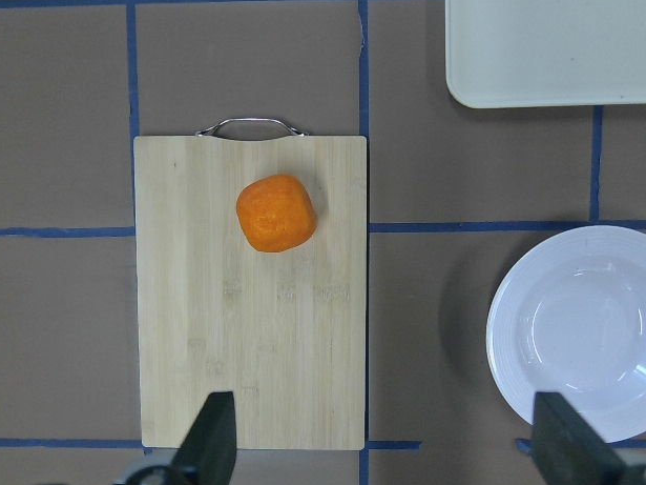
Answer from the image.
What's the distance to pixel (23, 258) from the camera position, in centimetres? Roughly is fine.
The camera is 54 centimetres from pixel (23, 258).
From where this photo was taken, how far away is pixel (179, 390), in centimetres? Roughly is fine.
About 54 centimetres.
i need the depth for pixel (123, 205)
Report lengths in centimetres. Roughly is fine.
53 centimetres, roughly.
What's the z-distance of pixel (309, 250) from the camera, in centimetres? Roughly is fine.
Its depth is about 52 centimetres.
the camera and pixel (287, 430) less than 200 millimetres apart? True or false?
false
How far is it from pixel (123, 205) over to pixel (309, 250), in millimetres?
207 millimetres
